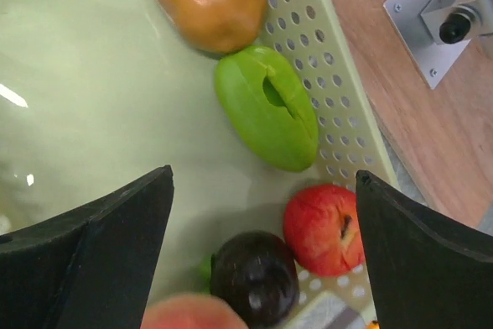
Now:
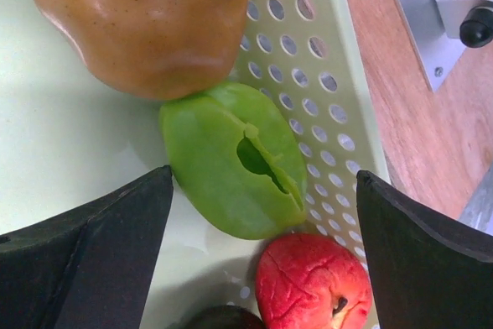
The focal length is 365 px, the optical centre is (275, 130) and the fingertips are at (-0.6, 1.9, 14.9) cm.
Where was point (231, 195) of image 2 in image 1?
[261, 124]
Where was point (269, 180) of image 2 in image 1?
[285, 111]
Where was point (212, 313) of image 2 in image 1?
[243, 235]
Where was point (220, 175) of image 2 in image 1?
[252, 107]
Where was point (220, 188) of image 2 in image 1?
[253, 117]
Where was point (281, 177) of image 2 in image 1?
[293, 109]
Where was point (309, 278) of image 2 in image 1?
[321, 199]
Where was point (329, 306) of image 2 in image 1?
[337, 222]
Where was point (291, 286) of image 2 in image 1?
[307, 207]
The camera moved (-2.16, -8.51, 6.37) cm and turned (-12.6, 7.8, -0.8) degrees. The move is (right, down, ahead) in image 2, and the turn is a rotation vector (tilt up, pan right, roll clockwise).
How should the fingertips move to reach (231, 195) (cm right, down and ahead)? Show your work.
In image 1: (261, 124)
Lens distortion: small
Without the rotation = (261, 124) rotated by (12.6, -7.8, 0.8) degrees = (210, 41)
Parallax in y = 41 - 195 = -154 px
Pixels from centre = 41 - 130 = -89 px
Depth = (focal length · move down - pixels from centre · move ahead) / parallax = (365 · (-8.51) - (-89) · 6.37) / (-154) = (-3106.15 - (-566.93)) / (-154) = -2539.22 / (-154) = 16.5 cm
Right of the camera = (x - centre x) · depth / focal length = (231 - 275) · 16.5 / 365 = -2.0 cm
Down from the camera = (y - centre y) · depth / focal length = (195 - 130) · 16.5 / 365 = 2.9 cm
From the fingertips = (right, down, depth) - fingertips = (-2.0, 2.9, 16.5) - (-0.6, 1.9, 14.9) = (-1.4, 1.0, 1.6) cm
Would closing now pinch that exact spot? no
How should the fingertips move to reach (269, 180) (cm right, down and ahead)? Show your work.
In image 1: (285, 111)
Lens distortion: small
Without the rotation = (285, 111) rotated by (12.6, -7.8, 0.8) degrees = (235, 28)
Parallax in y = 28 - 180 = -152 px
Pixels from centre = 28 - 130 = -102 px
Depth = (focal length · move down - pixels from centre · move ahead) / parallax = (365 · (-8.51) - (-102) · 6.37) / (-152) = (-3106.15 - (-649.74)) / (-152) = -2456.41 / (-152) = 16.2 cm
Right of the camera = (x - centre x) · depth / focal length = (269 - 275) · 16.2 / 365 = -0.3 cm
Down from the camera = (y - centre y) · depth / focal length = (180 - 130) · 16.2 / 365 = 2.2 cm
From the fingertips = (right, down, depth) - fingertips = (-0.3, 2.2, 16.2) - (-0.6, 1.9, 14.9) = (0.3, 0.3, 1.3) cm
Would closing now pinch that exact spot? maybe
